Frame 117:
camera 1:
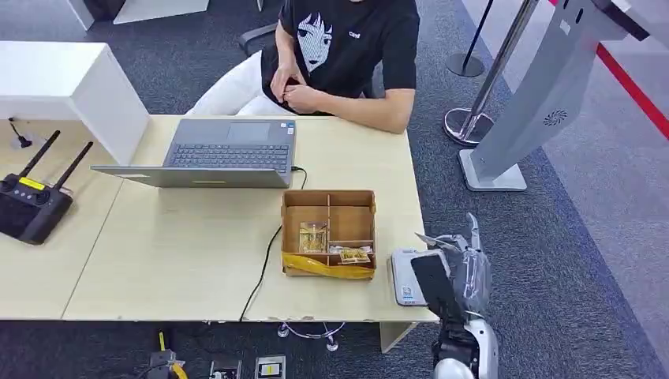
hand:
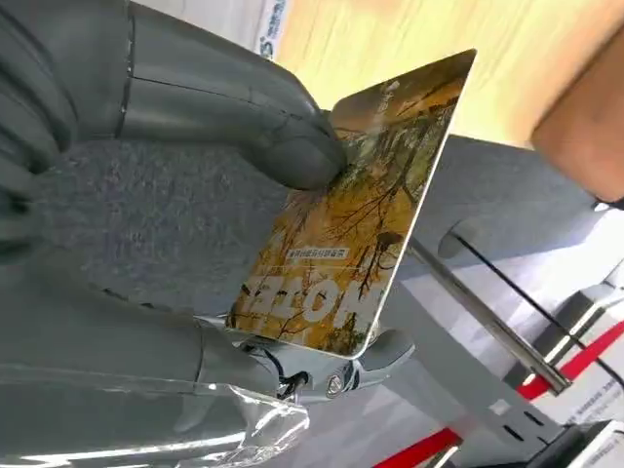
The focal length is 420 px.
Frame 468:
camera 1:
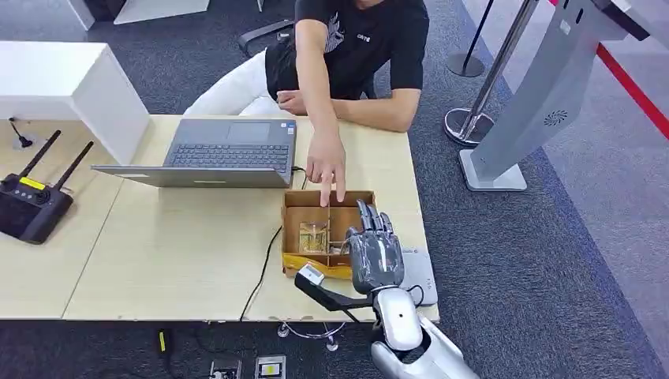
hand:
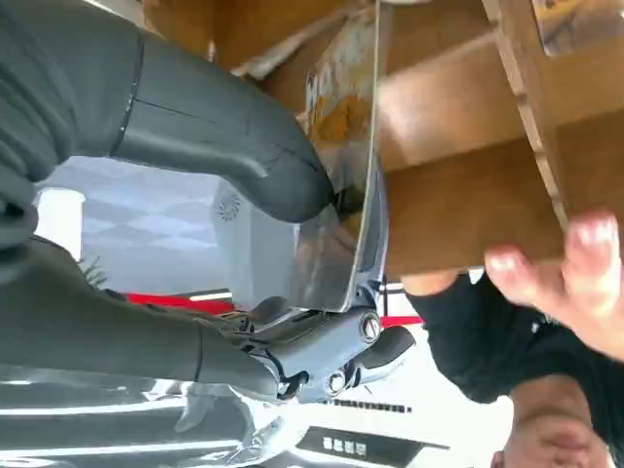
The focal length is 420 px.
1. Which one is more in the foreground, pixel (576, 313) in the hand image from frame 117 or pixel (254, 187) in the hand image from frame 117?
pixel (254, 187) in the hand image from frame 117
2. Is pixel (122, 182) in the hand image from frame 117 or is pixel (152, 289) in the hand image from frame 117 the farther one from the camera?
pixel (152, 289) in the hand image from frame 117
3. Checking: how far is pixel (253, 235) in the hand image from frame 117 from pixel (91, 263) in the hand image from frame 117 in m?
about 0.47m
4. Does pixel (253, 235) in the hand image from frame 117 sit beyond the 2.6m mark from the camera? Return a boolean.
false
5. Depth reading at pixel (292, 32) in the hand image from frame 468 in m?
about 0.14m
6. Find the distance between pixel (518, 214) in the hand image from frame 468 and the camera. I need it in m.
about 0.19m
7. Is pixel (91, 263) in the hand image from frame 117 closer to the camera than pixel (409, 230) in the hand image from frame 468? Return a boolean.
false
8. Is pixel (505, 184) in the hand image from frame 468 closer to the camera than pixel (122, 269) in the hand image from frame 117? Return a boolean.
true
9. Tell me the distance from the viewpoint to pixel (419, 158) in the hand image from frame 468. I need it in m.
about 0.23m
